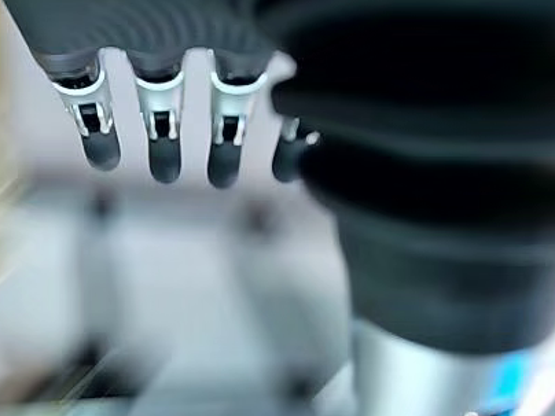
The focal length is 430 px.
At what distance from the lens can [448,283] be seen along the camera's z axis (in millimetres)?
76

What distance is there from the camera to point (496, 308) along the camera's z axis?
0.251 ft

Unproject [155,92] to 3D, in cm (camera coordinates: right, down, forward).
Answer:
(-5.4, -5.1, 19.0)

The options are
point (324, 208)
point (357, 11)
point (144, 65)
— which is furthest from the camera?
point (144, 65)

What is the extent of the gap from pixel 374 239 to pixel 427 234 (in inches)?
0.40

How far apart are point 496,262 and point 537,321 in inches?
0.76

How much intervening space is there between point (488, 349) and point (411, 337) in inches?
0.54

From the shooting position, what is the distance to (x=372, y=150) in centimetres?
6.9

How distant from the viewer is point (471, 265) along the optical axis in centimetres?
7.2

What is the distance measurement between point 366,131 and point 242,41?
3.1 centimetres

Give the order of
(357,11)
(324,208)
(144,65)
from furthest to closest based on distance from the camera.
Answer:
(144,65) → (324,208) → (357,11)

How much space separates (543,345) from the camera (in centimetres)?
9.0

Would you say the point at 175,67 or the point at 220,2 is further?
the point at 175,67

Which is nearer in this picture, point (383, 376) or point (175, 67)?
point (383, 376)

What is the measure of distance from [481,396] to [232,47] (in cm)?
9.0

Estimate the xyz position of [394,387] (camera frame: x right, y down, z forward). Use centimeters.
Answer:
(2.8, 4.3, 10.3)

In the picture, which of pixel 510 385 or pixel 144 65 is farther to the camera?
pixel 144 65

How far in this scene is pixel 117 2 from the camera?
0.07m

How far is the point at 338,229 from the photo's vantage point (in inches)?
3.35

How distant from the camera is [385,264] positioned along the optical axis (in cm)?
7.8

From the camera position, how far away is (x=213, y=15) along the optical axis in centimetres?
7.3

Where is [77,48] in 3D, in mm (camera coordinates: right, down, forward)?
(-46, -36, 97)
